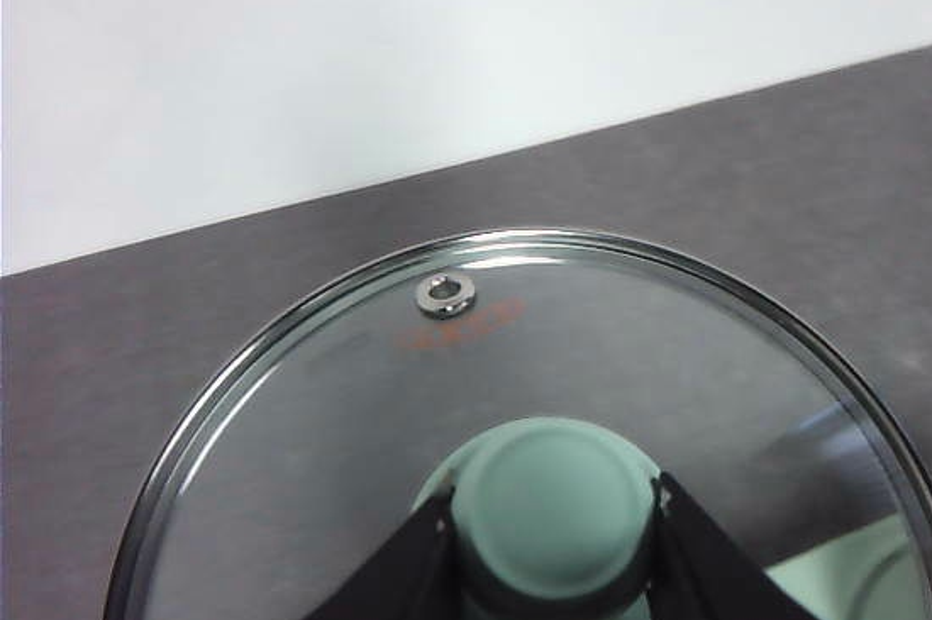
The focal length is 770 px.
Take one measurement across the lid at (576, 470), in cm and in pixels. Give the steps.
Actual span ≈ 15.4 cm
Edges: (151, 474), (919, 468)
Span in pixels = √((919 − 151)² + (474 − 468)²) = 768 px
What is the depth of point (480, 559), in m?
0.10
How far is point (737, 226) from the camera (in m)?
0.59
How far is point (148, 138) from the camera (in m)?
0.48
